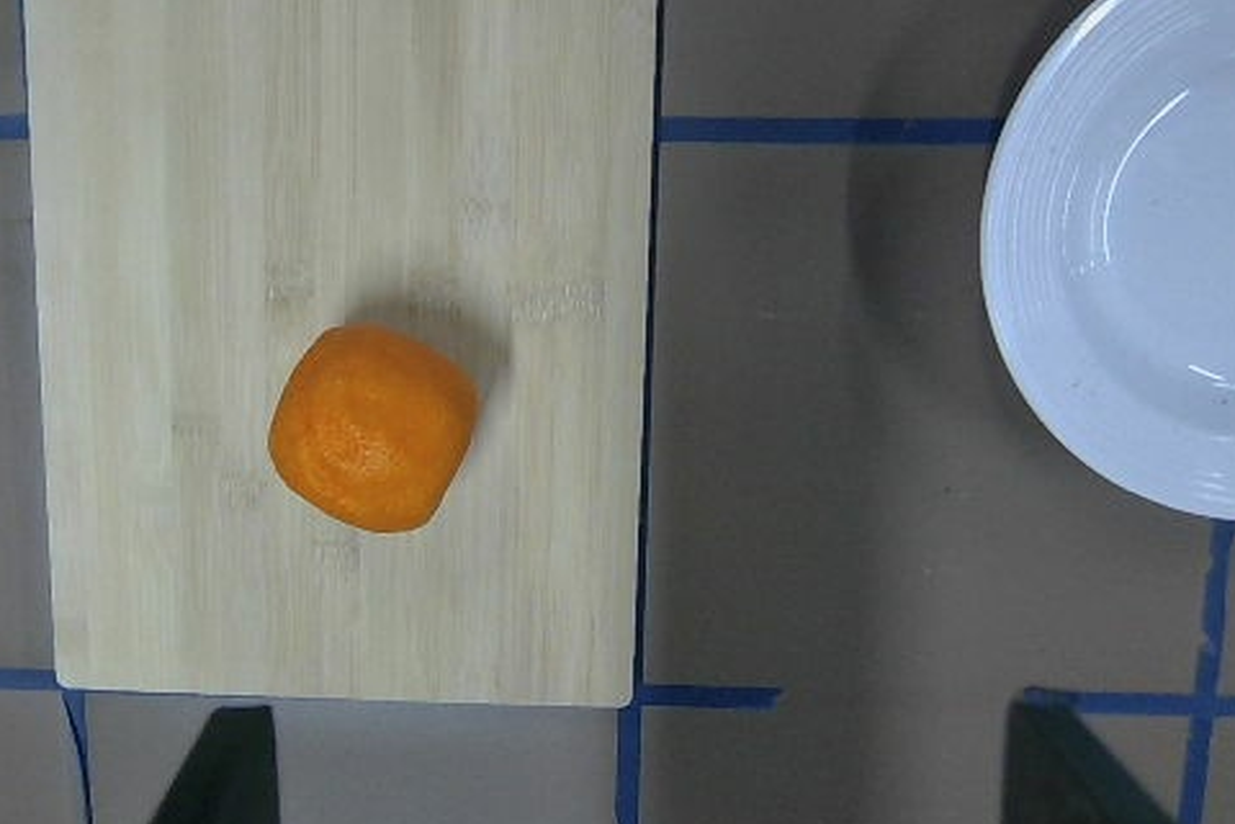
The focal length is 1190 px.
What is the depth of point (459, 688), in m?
0.498
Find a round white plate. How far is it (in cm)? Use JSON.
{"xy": [1166, 212], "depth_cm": 46.1}
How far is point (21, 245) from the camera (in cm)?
48.0
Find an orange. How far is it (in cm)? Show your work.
Location: (379, 410)
Edge pixels: (328, 513), (414, 341)
Span in the image = sqrt((414 - 328)^2 + (513 - 341)^2) = 192 px
Physical span ≈ 6.8 cm
Depth = focal length * physical span / span in the image = 1190 * 6.8 / 192 = 42.1 cm
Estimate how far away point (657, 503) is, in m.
0.493
